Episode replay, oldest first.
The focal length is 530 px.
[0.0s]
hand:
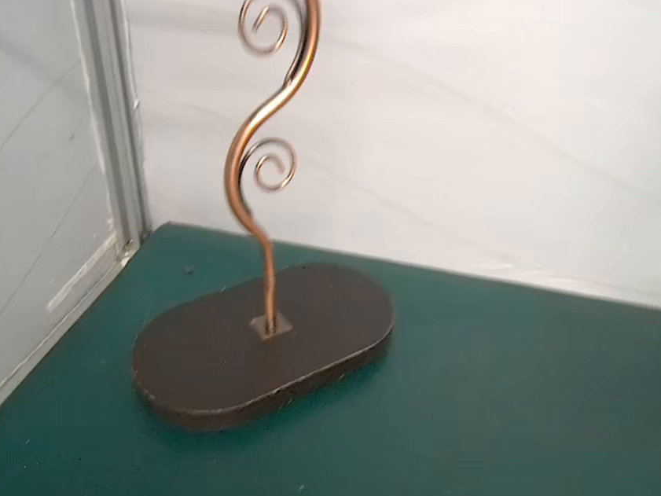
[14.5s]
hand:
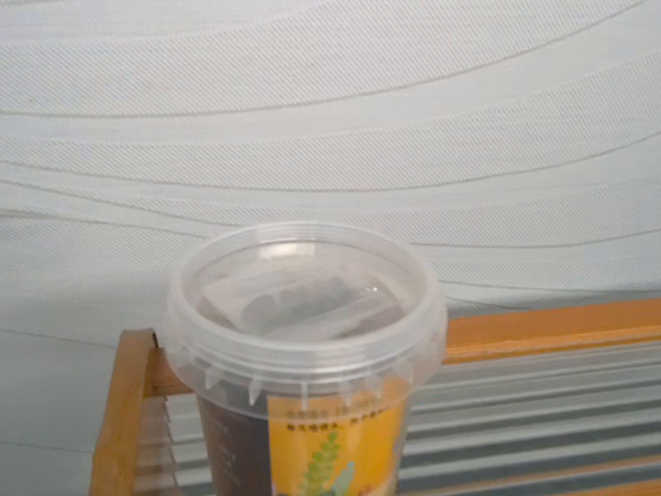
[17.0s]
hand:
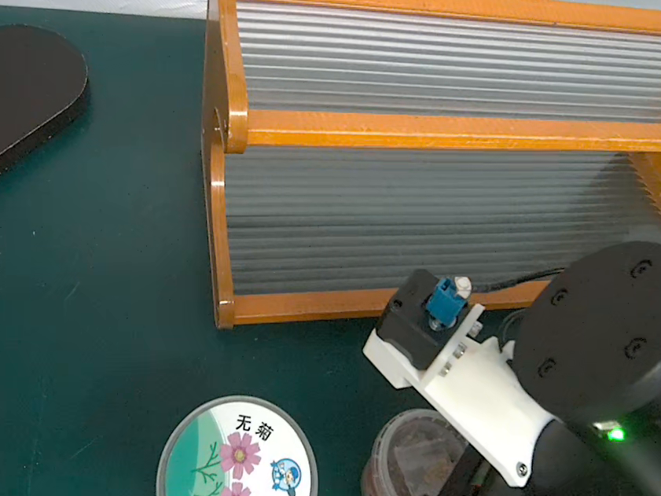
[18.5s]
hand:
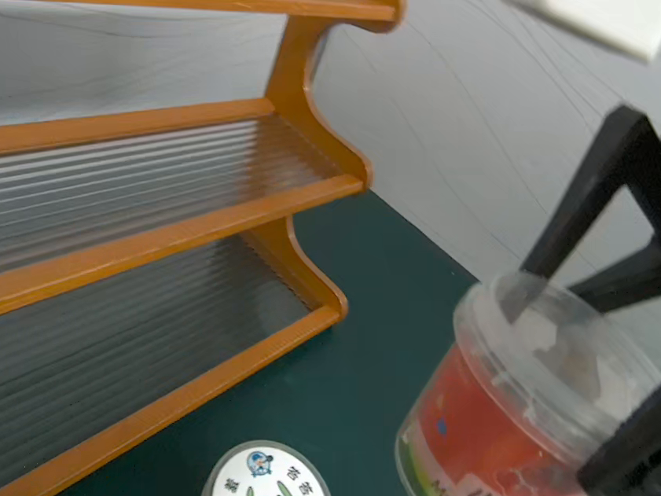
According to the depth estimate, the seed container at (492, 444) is 0.145 m from the camera.
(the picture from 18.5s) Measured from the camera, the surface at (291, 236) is 0.586 m away.
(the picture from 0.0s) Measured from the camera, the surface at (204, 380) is 0.360 m away.
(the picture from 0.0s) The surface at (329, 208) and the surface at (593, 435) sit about 0.303 m from each other.
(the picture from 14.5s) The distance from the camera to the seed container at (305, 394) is 0.110 m.
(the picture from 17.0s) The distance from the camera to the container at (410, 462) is 0.321 m.
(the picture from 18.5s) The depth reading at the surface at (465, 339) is 0.154 m.
